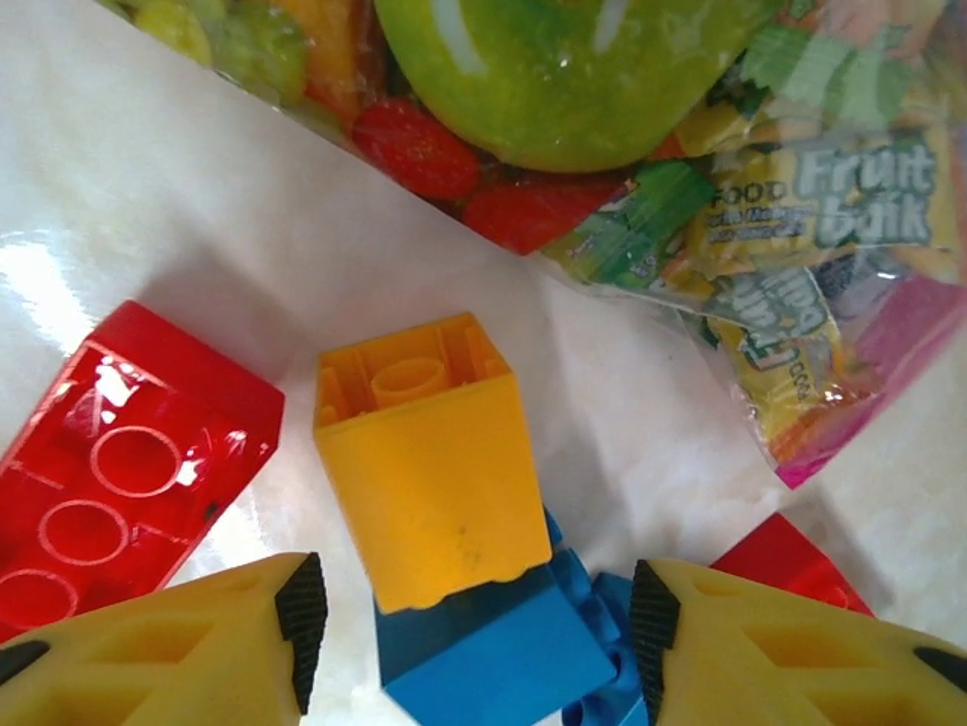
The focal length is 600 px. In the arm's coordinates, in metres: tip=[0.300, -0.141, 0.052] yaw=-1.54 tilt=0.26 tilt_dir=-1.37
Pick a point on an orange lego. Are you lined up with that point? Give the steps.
Orange lego: pixel (420, 427)
Where the gripper would land: (467, 552)
Error right in the image: about -0.007 m
Error up in the image: about 0.024 m
Image right, in the arm's axes = (cos(yaw), sin(yaw)) = (cos(-1.54), sin(-1.54)) = (0.031, -1.000)
Image up, in the arm's axes = (-sin(yaw), cos(yaw)) = (1.000, 0.031)
Move = error right * image right + error up * image up = -0.007 * (0.031, -1.000) + 0.024 * (1.000, 0.031) = (0.024, 0.008) m
New position = tip + move = (0.300, -0.141) + (0.024, 0.008) = (0.324, -0.133) m
Length of the move = sqrt(0.024^2 + 0.008^2) = 0.025 m
Lined up (within 0.02 m)? 0.025 >= 0.02, so no
